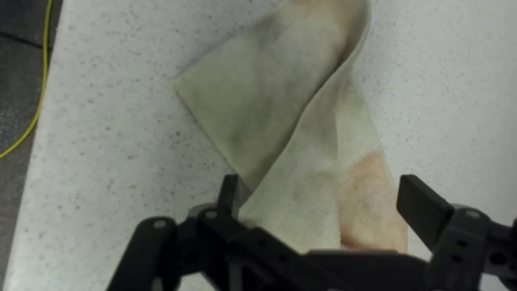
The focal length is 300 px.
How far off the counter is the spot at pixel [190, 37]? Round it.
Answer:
Approximately 0 inches.
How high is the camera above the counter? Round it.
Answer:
Approximately 7 inches.
